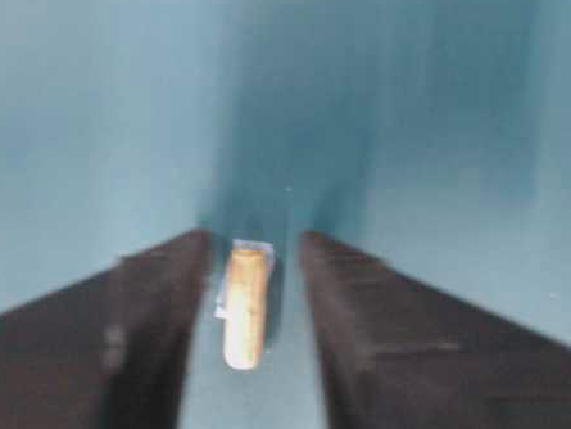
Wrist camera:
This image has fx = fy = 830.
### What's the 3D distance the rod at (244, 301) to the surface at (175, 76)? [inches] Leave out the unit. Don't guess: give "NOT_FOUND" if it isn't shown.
1.9

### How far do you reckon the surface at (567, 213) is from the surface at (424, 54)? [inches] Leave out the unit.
1.8

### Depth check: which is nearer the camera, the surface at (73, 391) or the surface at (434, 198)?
surface at (73, 391)

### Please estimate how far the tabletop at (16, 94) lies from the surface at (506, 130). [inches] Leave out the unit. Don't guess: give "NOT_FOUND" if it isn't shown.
4.1

